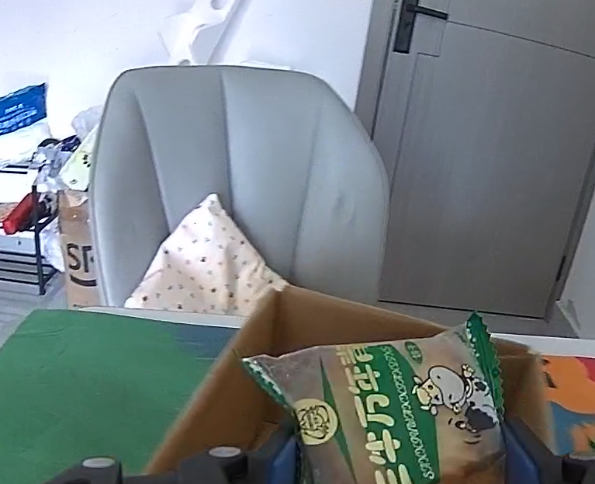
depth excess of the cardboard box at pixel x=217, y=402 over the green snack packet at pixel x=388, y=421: 0.114 m
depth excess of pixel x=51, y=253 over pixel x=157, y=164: 1.049 m
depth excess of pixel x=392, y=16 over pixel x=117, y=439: 1.323 m
